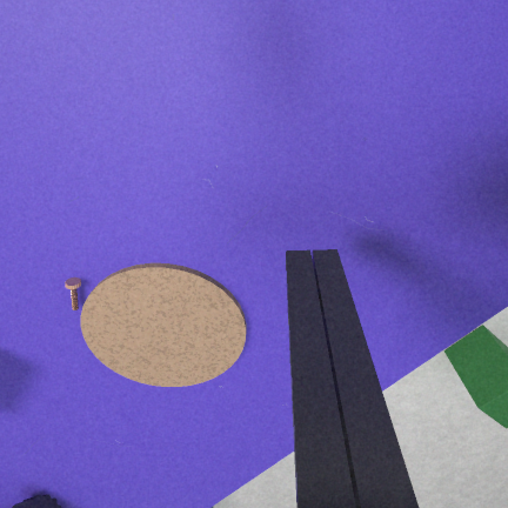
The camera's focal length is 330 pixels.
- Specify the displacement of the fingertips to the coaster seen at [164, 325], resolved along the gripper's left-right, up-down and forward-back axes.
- 3.0 inches left, 2.9 inches down and 1.8 inches forward in the gripper frame.
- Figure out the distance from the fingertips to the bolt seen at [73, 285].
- Something like 5.2 inches.
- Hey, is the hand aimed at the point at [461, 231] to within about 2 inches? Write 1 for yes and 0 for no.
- 0
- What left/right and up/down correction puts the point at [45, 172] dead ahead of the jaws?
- 4.6 inches left and 0.6 inches up in the end effector's frame.
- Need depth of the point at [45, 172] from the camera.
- 5.8 inches, roughly.
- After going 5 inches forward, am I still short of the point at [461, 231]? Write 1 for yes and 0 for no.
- 0
